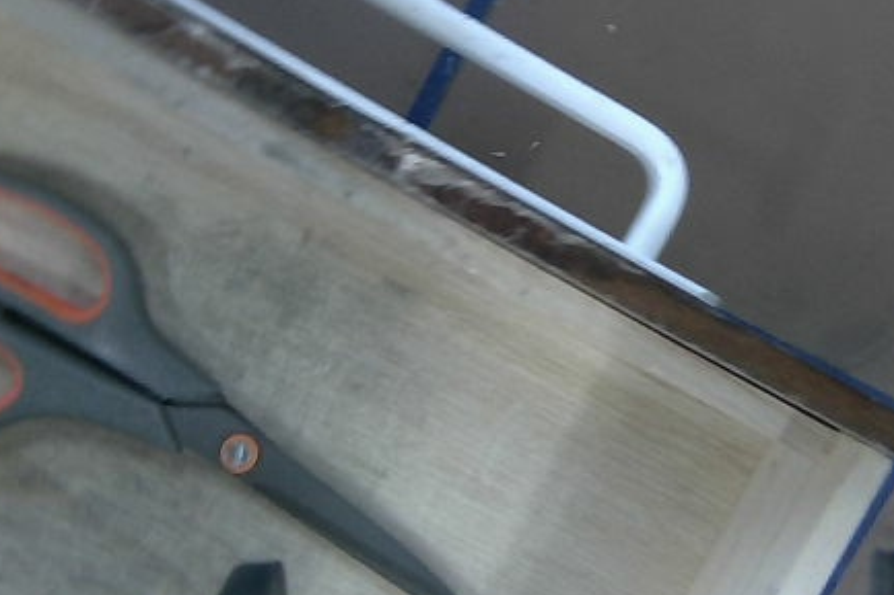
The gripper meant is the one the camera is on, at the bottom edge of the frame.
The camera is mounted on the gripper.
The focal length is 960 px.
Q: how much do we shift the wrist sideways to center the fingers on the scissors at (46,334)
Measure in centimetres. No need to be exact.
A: 14 to the left
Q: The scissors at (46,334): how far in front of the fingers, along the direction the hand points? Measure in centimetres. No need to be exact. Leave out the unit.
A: 11
